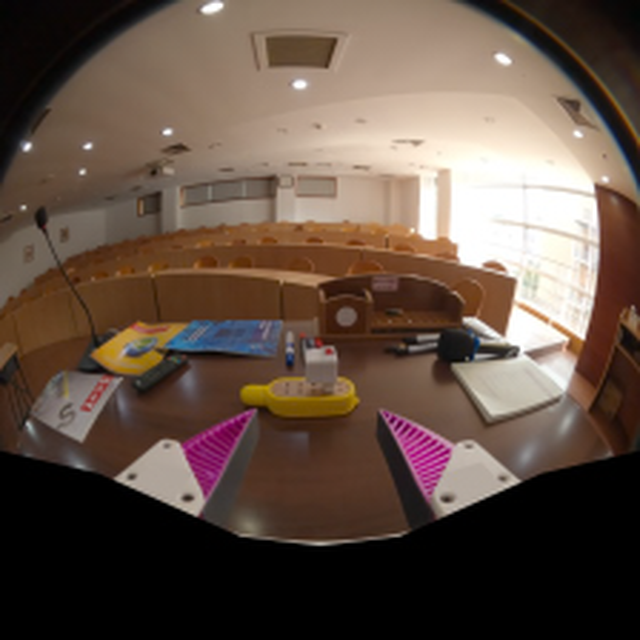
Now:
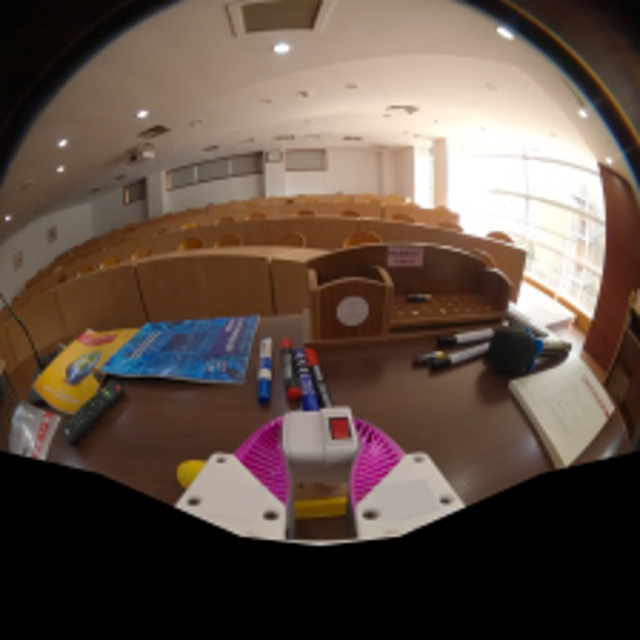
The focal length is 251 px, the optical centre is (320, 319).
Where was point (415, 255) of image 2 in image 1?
[392, 282]
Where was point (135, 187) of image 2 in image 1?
[150, 199]
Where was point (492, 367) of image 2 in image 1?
[441, 356]
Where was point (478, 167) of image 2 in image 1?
[480, 197]
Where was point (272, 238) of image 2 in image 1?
[283, 262]
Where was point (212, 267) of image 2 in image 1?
[228, 285]
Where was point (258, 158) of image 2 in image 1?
[270, 182]
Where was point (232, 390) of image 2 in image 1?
[269, 359]
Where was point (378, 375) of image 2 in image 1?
[360, 355]
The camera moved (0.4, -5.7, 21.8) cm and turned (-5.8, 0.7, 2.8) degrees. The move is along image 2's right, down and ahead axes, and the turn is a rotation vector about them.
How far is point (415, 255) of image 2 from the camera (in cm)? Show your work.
In image 1: (392, 282)
Lens distortion: too large to triangulate
Estimated depth ≈ 45.1 cm
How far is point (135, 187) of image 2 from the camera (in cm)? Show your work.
In image 1: (150, 199)
Lens distortion: too large to triangulate
Estimated depth ≈ 502.9 cm
